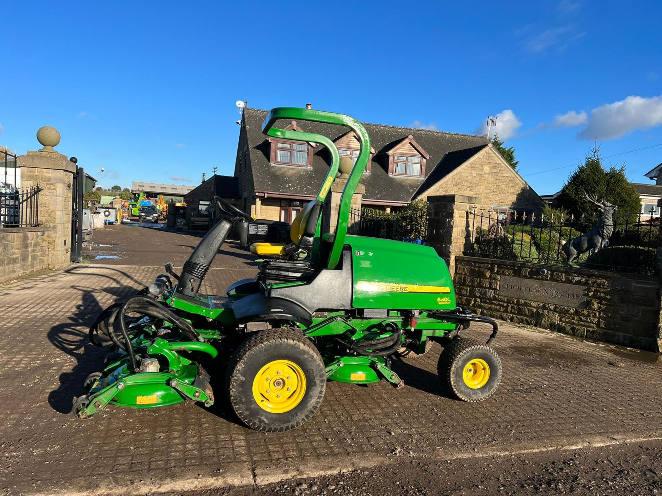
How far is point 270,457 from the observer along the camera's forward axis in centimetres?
316

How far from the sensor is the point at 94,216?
93.9ft

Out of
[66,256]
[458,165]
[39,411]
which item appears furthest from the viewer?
[458,165]

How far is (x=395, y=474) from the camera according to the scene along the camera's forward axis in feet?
10.0

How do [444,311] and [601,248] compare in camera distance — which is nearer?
[444,311]

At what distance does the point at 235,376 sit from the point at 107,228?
103 feet

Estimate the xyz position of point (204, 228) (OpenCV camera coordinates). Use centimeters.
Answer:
(-931, -141, 3331)

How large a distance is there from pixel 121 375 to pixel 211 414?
83cm

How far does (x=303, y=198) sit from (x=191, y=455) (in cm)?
2077

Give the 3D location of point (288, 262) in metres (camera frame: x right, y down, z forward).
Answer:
(-0.39, 0.14, 4.11)

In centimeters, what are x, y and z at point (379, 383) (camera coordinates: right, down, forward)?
(52, 145, 483)

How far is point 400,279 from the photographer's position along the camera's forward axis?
4246 mm

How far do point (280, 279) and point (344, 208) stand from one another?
33.7 inches

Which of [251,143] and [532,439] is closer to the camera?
[532,439]

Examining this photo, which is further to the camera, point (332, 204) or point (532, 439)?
point (332, 204)

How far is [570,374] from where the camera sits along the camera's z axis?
5.53 m

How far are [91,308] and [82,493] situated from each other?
208 inches

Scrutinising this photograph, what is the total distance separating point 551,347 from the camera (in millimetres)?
6719

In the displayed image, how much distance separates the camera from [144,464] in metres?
2.97

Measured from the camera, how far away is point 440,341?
16.1ft

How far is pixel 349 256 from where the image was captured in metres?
4.13

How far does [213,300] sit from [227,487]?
187 cm

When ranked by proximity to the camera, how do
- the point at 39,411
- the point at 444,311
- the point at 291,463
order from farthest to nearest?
the point at 444,311 > the point at 39,411 > the point at 291,463
